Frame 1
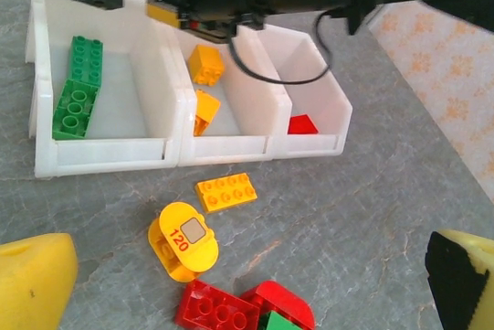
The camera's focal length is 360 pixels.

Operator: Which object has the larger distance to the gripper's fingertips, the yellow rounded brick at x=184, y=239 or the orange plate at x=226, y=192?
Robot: The orange plate.
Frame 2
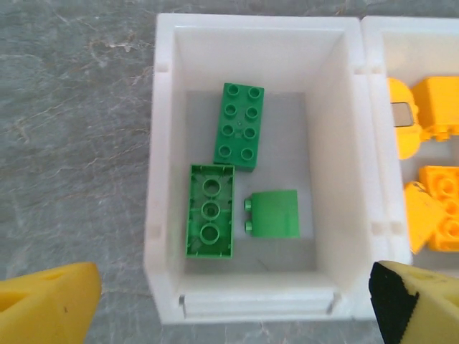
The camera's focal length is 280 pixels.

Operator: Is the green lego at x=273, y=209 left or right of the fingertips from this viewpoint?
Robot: Right.
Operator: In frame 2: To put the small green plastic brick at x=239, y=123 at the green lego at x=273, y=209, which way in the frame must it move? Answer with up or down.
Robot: Down.
